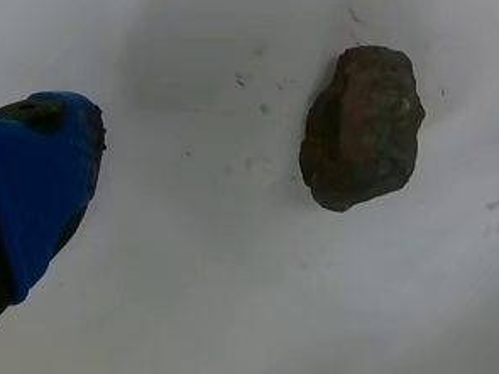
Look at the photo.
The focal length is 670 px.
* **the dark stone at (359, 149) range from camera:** 11 centimetres
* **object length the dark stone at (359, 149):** 3 centimetres
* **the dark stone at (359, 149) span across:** 2 centimetres
